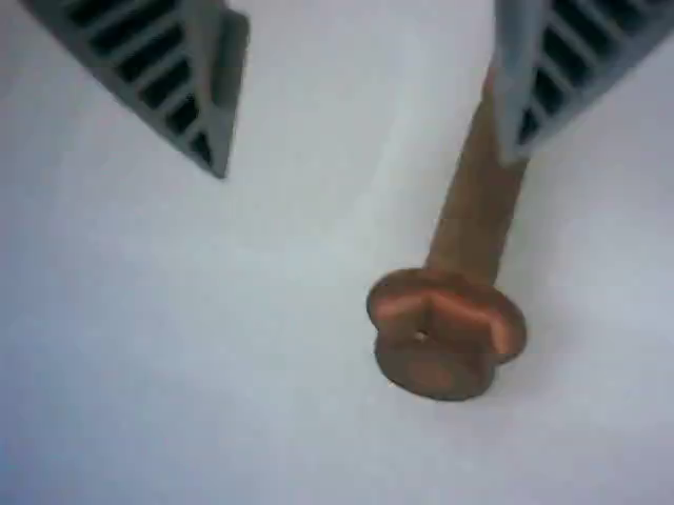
How far away does point x=143, y=179 sit from the point where this was shot? Around 5.6 in.
need distance point x=56, y=164 to point x=143, y=179 Around 0.9 in.
Depth estimate for point x=538, y=419, please. Around 8.7 in.
what is distance of point x=336, y=219 to the camera Around 6.4 in.
Would point x=407, y=79 be more than 11 in from the camera in this shot? Yes or no? No.
Point x=241, y=159 or point x=37, y=463: which one is nearer the camera? Point x=241, y=159.
Point x=56, y=164 — depth? Around 5.3 in.
